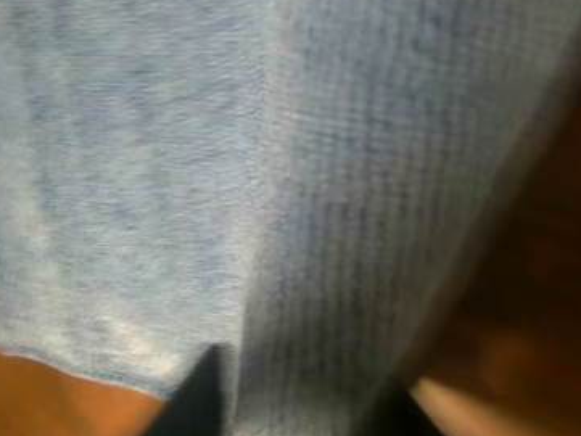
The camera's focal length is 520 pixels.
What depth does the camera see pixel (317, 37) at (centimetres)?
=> The camera sees pixel (317, 37) at a depth of 8.5 cm.
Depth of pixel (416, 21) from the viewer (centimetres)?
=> Pixel (416, 21) appears at a camera distance of 7.8 cm.
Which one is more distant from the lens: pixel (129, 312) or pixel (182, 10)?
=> Between pixel (129, 312) and pixel (182, 10), the one lying at greater depth is pixel (129, 312).
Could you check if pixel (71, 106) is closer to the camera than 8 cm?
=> No.
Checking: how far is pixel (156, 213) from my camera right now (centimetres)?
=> The distance between the lens and pixel (156, 213) is 11.6 cm.
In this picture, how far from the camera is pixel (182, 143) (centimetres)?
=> The distance from the camera to pixel (182, 143) is 10.7 cm.
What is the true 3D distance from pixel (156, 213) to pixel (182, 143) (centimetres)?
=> The segment joining pixel (156, 213) and pixel (182, 143) has a length of 1.8 cm.
